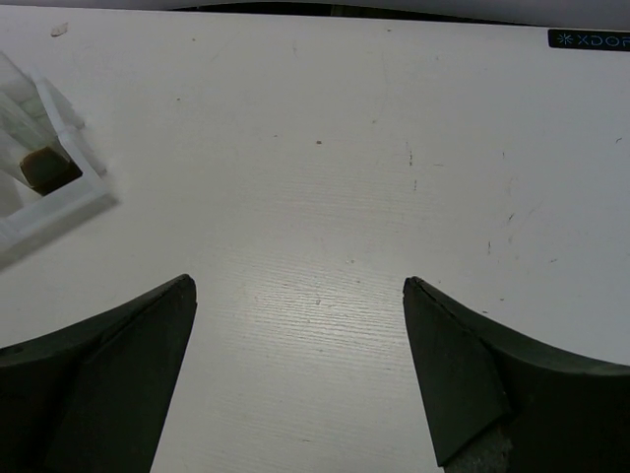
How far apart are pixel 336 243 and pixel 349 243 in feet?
0.049

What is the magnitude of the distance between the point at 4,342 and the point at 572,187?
0.640 meters

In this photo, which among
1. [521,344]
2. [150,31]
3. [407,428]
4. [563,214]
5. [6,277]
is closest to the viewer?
[521,344]

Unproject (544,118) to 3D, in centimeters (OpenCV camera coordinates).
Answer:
(27.4, -14.7, 45.5)

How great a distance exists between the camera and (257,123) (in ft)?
1.612

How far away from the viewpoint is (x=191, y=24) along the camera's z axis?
0.573 metres

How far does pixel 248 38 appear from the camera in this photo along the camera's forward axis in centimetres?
55.0

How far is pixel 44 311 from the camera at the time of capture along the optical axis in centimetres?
42.0

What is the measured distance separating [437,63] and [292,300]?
361 mm

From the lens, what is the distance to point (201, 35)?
0.562m

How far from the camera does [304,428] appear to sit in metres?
0.353

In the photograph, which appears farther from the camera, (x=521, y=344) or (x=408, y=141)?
(x=408, y=141)

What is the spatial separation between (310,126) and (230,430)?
0.351 m

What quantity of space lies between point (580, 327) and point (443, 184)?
0.195 metres

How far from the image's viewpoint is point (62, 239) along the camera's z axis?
1.486 ft

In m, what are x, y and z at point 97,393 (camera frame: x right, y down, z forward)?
(-0.046, 0.032, 0.081)

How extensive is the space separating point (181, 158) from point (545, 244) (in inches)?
16.93

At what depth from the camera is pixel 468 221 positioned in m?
0.415

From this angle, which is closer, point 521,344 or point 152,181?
point 521,344

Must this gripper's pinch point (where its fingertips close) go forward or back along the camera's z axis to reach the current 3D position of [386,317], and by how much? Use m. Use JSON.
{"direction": "forward", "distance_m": 0.235}

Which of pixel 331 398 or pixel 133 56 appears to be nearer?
pixel 331 398

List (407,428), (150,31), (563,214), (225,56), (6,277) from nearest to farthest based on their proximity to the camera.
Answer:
(407,428), (563,214), (6,277), (225,56), (150,31)

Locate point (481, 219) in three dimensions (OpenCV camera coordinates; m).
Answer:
(0.180, -0.025, 0.415)

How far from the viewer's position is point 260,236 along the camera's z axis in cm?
43.1

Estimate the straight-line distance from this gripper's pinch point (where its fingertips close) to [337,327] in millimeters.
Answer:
248

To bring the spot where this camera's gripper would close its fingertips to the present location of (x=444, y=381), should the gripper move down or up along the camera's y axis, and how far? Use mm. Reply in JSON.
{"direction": "down", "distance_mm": 21}

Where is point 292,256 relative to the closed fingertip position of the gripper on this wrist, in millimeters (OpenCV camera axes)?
(-18, -1, 269)
